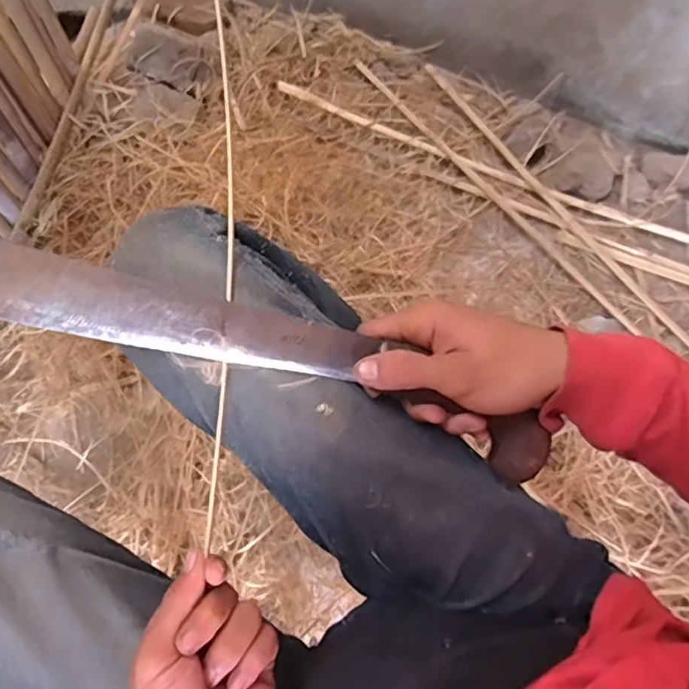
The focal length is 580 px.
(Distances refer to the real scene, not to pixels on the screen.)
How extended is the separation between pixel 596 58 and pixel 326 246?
1.805ft

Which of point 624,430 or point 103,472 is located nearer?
point 624,430

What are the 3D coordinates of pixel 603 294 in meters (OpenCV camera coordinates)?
(0.408, -0.079, 0.981)

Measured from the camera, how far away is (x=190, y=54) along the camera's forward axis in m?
1.053

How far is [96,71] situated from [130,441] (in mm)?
720

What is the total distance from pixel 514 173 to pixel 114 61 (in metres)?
0.763

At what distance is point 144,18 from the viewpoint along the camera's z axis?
3.717ft

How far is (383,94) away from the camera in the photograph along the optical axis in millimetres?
1073

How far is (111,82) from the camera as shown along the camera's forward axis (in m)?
1.020

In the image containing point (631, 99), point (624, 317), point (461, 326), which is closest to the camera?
point (461, 326)

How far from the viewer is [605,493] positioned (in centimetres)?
82.4

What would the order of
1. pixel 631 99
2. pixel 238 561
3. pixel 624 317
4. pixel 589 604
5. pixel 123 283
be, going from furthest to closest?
1. pixel 631 99
2. pixel 624 317
3. pixel 238 561
4. pixel 589 604
5. pixel 123 283

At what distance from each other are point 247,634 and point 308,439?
0.401 ft

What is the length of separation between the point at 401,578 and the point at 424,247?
64.6cm

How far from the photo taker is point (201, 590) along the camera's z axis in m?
0.334

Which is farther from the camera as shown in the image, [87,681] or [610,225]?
[610,225]

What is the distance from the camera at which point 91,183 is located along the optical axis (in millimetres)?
960

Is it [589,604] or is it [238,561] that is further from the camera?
[238,561]

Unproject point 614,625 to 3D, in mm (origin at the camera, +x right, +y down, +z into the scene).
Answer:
(182, 193, 416)

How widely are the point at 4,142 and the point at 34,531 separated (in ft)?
2.282

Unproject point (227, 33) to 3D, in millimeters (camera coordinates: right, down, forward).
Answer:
(-231, -602, 1102)

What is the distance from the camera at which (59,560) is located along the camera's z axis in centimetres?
38.0

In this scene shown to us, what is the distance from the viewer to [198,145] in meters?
0.956
